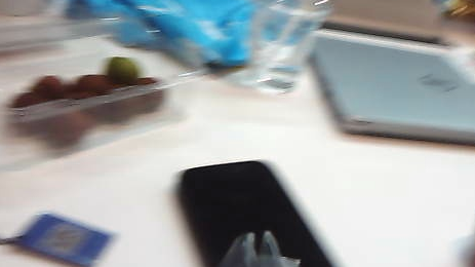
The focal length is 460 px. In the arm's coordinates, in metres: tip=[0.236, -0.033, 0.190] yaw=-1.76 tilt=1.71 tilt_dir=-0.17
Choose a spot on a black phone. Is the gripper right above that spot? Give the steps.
Black phone: pixel (256, 225)
Spot straight below the gripper: below the image
Offset right in the image ≈ 0.005 m
Offset up in the image ≈ 0.182 m
Image right, in the arm's axes = (cos(yaw), sin(yaw)) = (cos(-1.76), sin(-1.76)) = (-0.188, -0.982)
Image up, in the arm's axes = (-sin(yaw), cos(yaw)) = (0.982, -0.188)
Move = offset right × image right + offset up × image up = 0.005 × (-0.188, -0.982) + 0.182 × (0.982, -0.188) = (0.178, -0.039) m
Target = tip + move = (0.236, -0.033) + (0.178, -0.039) = (0.414, -0.072) m
Distance to move = √(0.178² + (-0.039)²) = 0.182 m
Lined up (within 0.02 m)? 0.182 ≥ 0.02, so no
